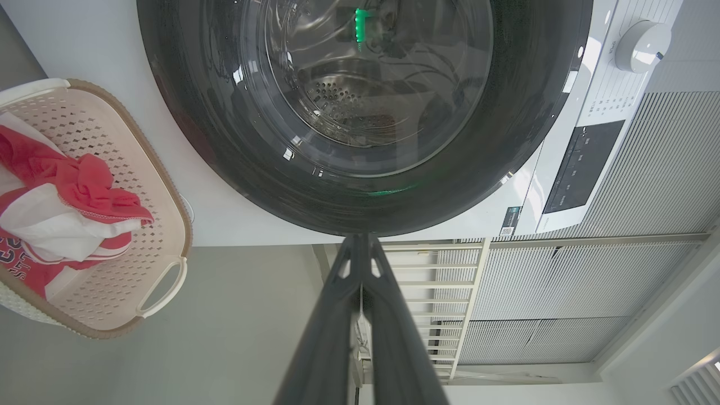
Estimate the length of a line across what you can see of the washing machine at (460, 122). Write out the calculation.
Actual size ≈ 62.7 cm
Opposite edges: (176, 122), (629, 122)
Apparent size = 629 − 176 = 453 px
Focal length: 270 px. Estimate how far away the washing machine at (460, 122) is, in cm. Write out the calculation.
Depth = focal length × actual size / apparent size = 270 × 62.7 / 453 = 37.4 cm
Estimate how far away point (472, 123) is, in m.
0.360
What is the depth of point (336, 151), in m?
0.430
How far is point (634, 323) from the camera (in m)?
2.028
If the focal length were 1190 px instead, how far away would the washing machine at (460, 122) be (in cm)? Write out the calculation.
Depth = focal length × actual size / apparent size = 1190 × 62.7 / 453 = 164.7 cm
